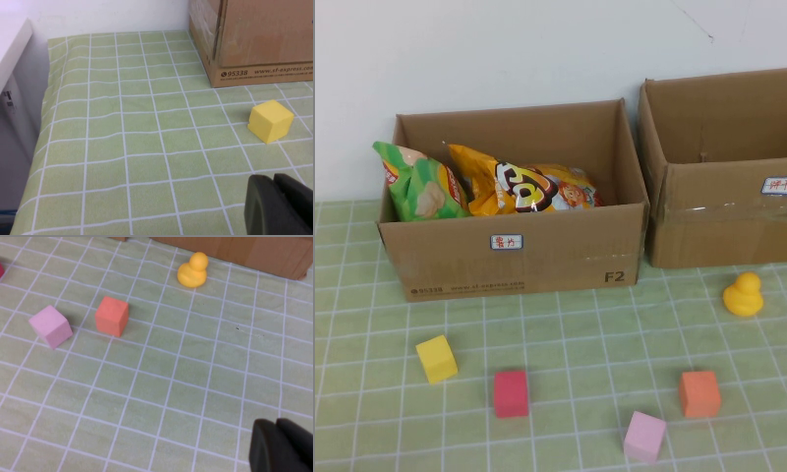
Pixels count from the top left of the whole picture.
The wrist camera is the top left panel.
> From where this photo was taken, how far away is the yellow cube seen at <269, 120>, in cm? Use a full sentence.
The range from the camera to the yellow cube seen at <269, 120> is 35.8 centimetres.
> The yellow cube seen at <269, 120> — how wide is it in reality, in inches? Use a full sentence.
The real width of the yellow cube seen at <269, 120> is roughly 2.2 inches.
